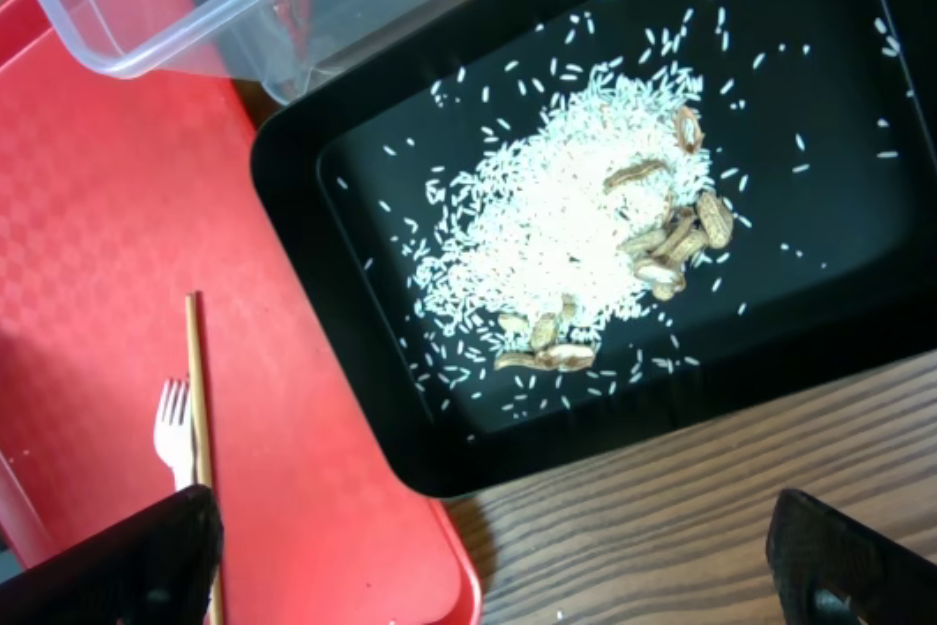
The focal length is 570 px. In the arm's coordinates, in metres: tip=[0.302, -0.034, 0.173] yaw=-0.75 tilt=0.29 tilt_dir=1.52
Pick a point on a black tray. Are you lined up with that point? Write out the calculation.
Black tray: at (929, 226)
Where the gripper would land: (569, 303)
Offset right in the image ≈ 0.146 m
Offset up in the image ≈ 0.039 m
Image right, in the arm's axes = (cos(yaw), sin(yaw)) = (cos(-0.75), sin(-0.75)) = (0.732, -0.682)
Image up, in the arm's axes = (-sin(yaw), cos(yaw)) = (0.682, 0.732)
Move = offset right × image right + offset up × image up = 0.146 × (0.732, -0.682) + 0.039 × (0.682, 0.732) = (0.133, -0.071) m
Target = tip + move = (0.302, -0.034) + (0.133, -0.071) = (0.435, -0.105) m
Length of the move = √(0.133² + (-0.071)²) = 0.151 m
Lined up (within 0.02 m)? 0.151 ≥ 0.02, so no
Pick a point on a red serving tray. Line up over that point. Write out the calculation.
Red serving tray: at (101, 218)
Where the gripper would land: (569, 303)
Offset right in the image ≈ -0.260 m
Offset up in the image ≈ 0.035 m
Image right, in the arm's axes = (cos(yaw), sin(yaw)) = (cos(-0.75), sin(-0.75)) = (0.732, -0.682)
Image up, in the arm's axes = (-sin(yaw), cos(yaw)) = (0.682, 0.732)
Move = offset right × image right + offset up × image up = -0.260 × (0.732, -0.682) + 0.035 × (0.682, 0.732) = (-0.166, 0.203) m
Target = tip + move = (0.302, -0.034) + (-0.166, 0.203) = (0.136, 0.169) m
Length of the move = √((-0.166)² + 0.203²) = 0.262 m
Lined up before moving (within 0.02 m)? 0.262 ≥ 0.02, so no
